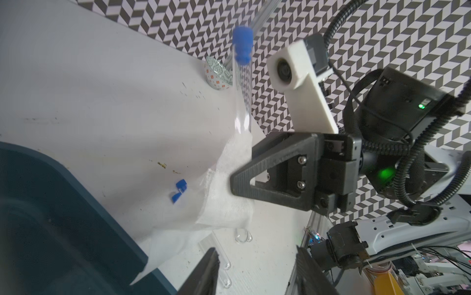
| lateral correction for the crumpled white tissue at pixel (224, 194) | left |
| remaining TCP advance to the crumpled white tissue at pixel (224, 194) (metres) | 0.040 |
